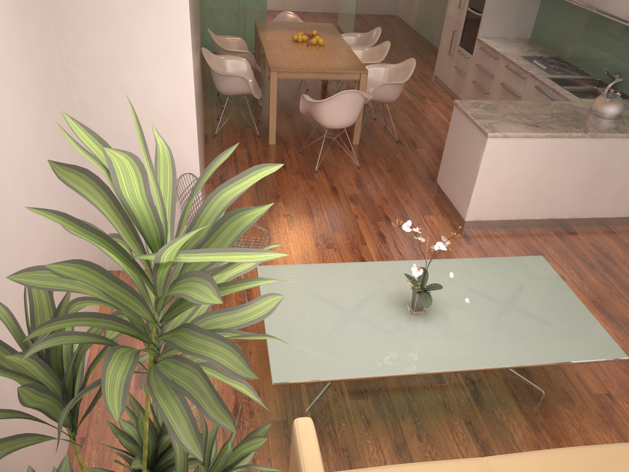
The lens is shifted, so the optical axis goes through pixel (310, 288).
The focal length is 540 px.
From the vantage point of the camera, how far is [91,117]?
3316mm

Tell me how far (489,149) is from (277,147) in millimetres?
2429

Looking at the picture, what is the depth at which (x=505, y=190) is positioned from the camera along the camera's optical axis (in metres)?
4.63

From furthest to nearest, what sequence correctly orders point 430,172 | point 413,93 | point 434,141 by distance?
point 413,93, point 434,141, point 430,172

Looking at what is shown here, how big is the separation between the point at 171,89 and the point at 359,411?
223 cm

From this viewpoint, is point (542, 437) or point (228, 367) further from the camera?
point (542, 437)

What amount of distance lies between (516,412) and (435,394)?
48 cm

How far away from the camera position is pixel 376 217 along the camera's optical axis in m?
4.90

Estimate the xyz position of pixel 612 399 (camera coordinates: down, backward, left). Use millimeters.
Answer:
(685, -3342, -1858)

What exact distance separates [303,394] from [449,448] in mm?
874

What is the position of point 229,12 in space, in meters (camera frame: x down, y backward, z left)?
(-4.21, -8.27, 1.23)

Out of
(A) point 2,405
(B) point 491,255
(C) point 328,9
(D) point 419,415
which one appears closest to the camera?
(A) point 2,405

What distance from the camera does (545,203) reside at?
15.7 feet

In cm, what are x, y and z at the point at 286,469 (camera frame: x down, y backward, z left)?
(93, -281, 12)

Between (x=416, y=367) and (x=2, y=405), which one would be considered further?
(x=416, y=367)

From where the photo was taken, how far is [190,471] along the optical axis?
109 inches

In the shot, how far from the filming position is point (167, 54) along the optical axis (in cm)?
316

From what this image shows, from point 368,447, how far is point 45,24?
109 inches

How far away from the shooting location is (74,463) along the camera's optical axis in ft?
9.01

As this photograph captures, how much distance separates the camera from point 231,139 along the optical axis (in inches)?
237

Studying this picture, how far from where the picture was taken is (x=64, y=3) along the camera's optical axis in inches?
115

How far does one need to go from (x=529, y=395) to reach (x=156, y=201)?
2855mm

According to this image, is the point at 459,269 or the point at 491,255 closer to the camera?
the point at 459,269
